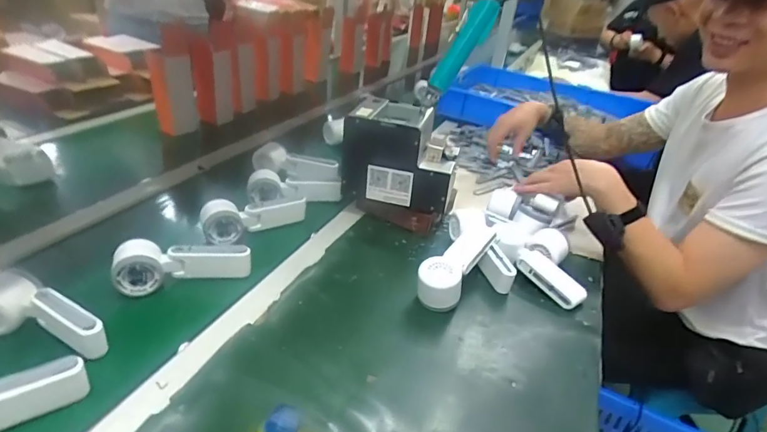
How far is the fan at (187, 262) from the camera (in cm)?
60.1
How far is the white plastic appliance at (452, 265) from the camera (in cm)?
66.3
